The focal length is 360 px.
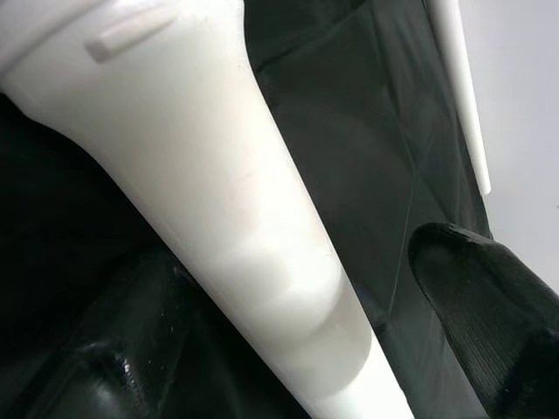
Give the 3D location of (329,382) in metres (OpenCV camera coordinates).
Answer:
(0.014, 0.051, 0.102)

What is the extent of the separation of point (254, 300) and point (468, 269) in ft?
0.160

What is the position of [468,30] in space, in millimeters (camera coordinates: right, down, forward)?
(240, -230, 453)

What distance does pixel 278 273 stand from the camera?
8.6cm

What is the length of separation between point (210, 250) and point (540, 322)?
0.064m

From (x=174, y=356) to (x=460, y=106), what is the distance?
0.485 m

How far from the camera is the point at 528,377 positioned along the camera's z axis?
59 mm

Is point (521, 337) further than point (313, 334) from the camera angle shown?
No

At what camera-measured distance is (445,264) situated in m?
0.080

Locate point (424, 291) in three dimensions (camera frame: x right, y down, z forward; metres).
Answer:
(0.037, 0.022, 0.092)

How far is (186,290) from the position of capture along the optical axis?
0.080 metres

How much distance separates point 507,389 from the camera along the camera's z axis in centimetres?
6.4

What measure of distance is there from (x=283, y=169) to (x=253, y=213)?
0.013 meters

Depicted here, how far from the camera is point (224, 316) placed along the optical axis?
0.321 feet

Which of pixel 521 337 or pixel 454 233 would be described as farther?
pixel 454 233

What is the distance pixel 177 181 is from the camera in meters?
0.072

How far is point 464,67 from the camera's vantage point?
447mm

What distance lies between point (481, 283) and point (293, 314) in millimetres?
44

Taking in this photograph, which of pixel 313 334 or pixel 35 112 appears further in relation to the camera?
pixel 313 334

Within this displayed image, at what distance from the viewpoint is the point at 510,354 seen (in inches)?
2.44

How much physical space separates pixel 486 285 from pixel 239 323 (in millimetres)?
58
